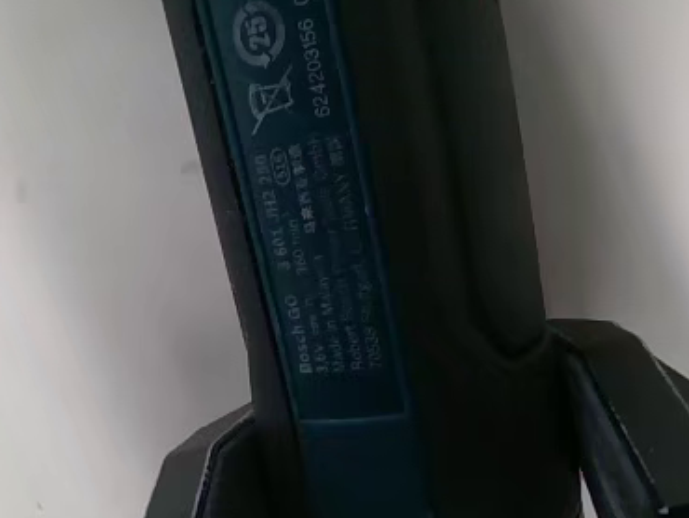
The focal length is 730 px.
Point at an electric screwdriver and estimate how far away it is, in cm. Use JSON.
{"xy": [349, 81], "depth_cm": 6.5}
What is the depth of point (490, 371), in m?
0.073
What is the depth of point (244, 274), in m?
0.073
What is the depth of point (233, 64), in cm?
6.7
